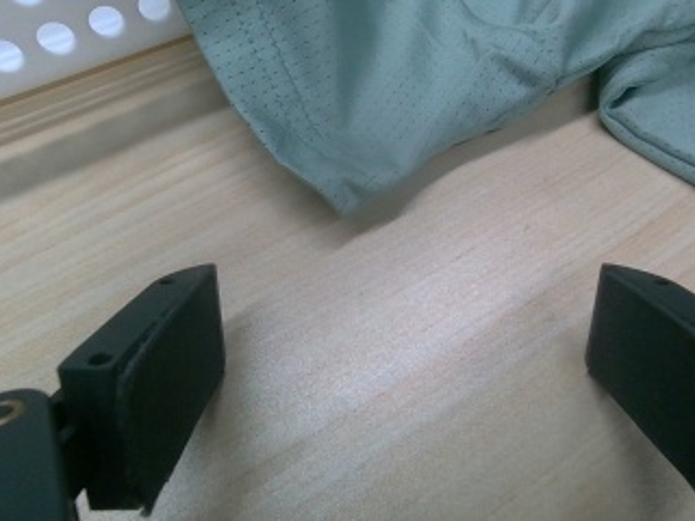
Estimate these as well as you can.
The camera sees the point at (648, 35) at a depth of 13.7 centimeters.
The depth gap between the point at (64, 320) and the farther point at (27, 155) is 2.4 centimeters.
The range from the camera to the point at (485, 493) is 9.1 centimeters.
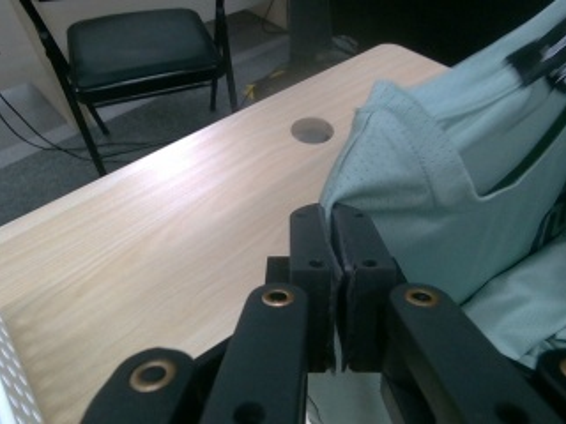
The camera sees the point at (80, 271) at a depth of 31.9 centimeters.
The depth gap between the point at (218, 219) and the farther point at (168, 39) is 70.7 centimeters.
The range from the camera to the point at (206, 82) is 105.6 centimeters.
